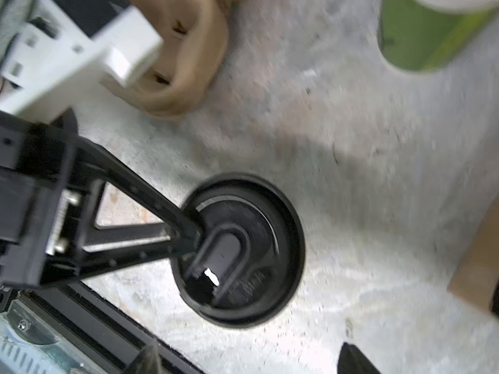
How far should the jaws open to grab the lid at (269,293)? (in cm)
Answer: About 6.2cm.
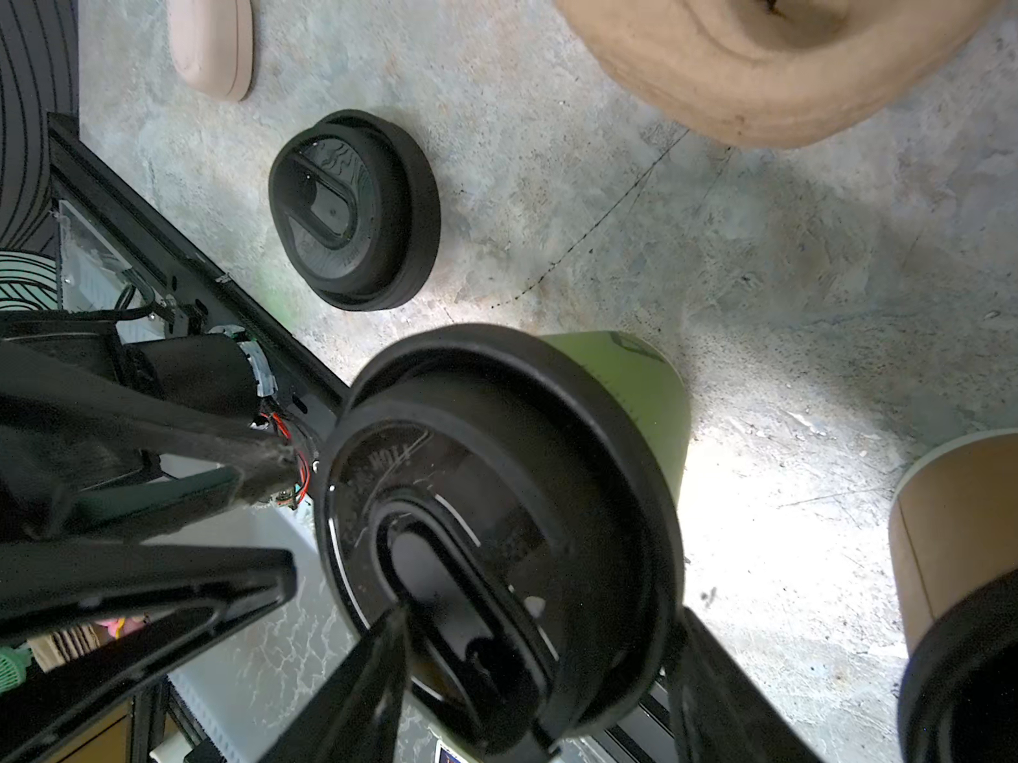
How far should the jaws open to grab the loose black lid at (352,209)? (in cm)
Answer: About 8.4cm.
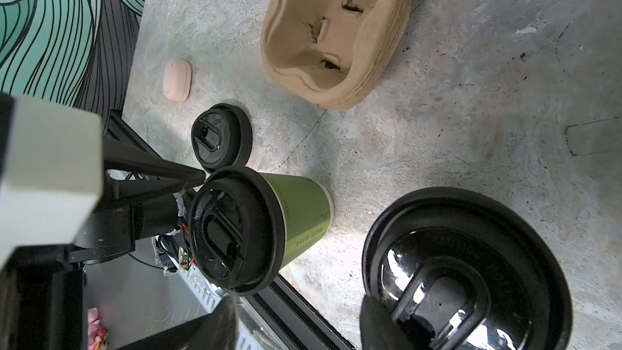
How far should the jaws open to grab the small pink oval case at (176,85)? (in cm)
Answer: About 4.3cm.
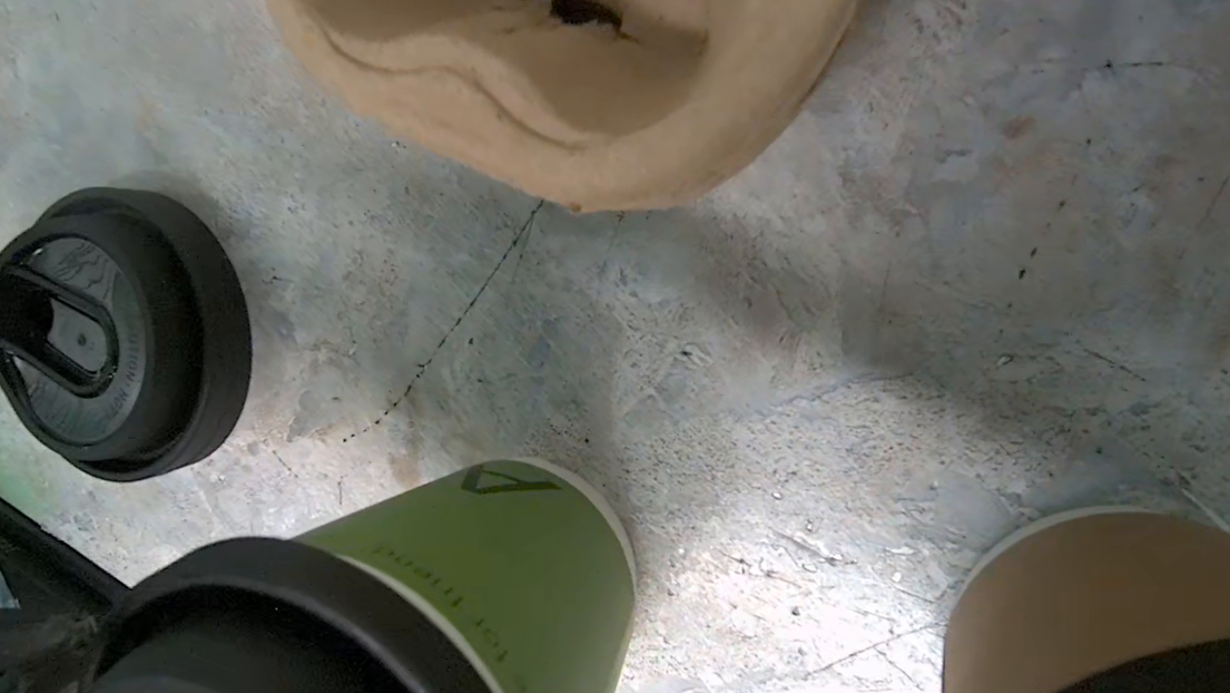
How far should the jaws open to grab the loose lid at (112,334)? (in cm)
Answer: About 8.6cm.
